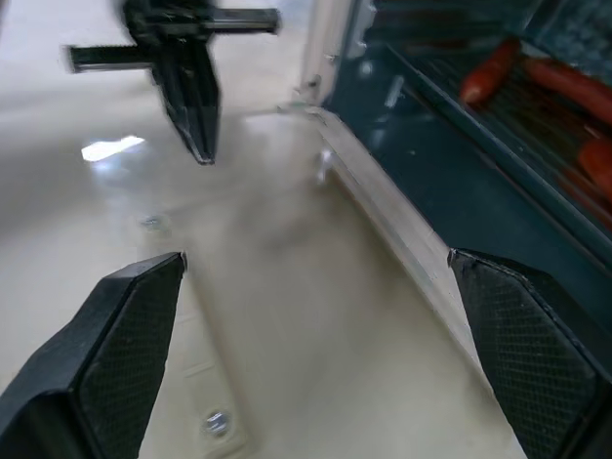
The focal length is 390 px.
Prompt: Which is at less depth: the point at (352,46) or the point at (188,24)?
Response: The point at (188,24), by the look of it.

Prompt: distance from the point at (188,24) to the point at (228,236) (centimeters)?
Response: About 11.7 cm, straight-line.

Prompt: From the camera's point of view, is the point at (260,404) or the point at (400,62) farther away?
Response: The point at (400,62) is more distant.

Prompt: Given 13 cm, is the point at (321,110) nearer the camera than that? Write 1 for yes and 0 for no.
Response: 0

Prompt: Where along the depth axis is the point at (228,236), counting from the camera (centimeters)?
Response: The camera is 22.7 cm from the point at (228,236).

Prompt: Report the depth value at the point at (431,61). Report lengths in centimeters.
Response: Maybe 26.0 cm.

